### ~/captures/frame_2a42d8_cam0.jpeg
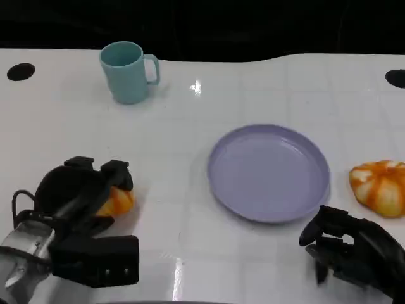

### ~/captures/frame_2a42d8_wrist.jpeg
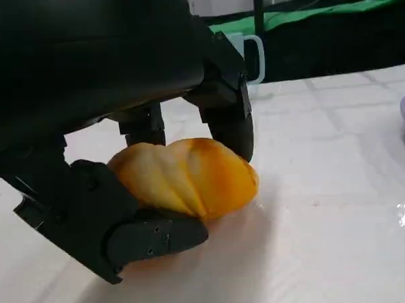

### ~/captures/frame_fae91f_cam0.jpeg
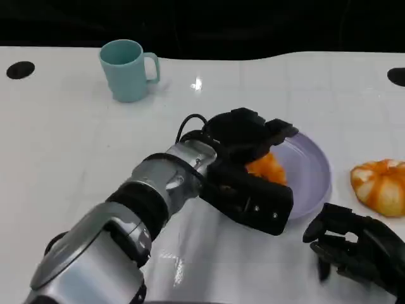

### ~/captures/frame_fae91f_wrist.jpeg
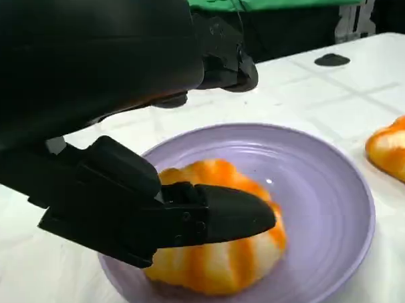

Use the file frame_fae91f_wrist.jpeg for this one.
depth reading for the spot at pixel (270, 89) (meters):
0.421
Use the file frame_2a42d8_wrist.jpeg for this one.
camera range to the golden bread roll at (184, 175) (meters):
0.116
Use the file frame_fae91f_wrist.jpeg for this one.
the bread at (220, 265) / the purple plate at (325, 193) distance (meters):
0.114
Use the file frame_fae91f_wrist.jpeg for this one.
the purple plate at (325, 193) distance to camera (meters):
0.215
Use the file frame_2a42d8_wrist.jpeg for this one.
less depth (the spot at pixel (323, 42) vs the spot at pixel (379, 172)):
spot at pixel (379, 172)
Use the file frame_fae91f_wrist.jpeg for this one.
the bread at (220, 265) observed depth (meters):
0.154
